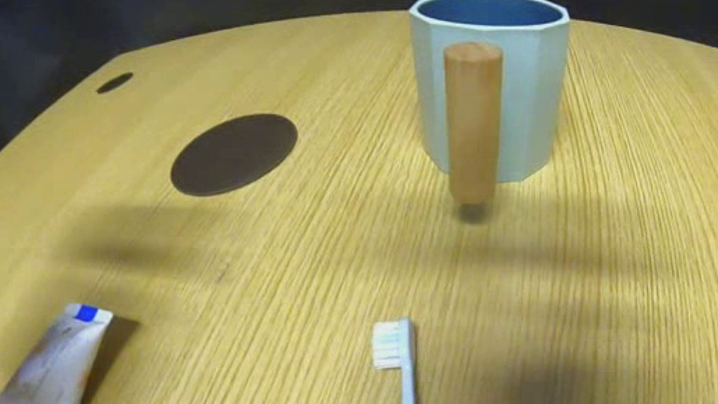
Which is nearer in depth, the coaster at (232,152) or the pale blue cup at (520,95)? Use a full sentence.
Looking at the coaster at (232,152) and the pale blue cup at (520,95), the camera sits closer to the pale blue cup.

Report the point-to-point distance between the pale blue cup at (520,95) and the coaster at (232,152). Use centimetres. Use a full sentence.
The pale blue cup at (520,95) and the coaster at (232,152) sit about 20.5 centimeters from each other.

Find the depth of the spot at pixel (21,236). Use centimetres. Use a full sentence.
The spot at pixel (21,236) sits 31.2 centimeters from the camera.

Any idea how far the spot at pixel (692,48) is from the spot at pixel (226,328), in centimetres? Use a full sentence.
The straight-line distance between the spot at pixel (692,48) and the spot at pixel (226,328) is 56.7 centimeters.

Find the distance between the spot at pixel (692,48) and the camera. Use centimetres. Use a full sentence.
The spot at pixel (692,48) is at a depth of 38.8 centimeters.

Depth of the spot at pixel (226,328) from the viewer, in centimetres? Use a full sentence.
The distance between the lens and the spot at pixel (226,328) is 20.5 centimeters.

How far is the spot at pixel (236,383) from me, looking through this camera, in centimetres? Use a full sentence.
Measured from the camera, the spot at pixel (236,383) is 18.0 centimeters away.

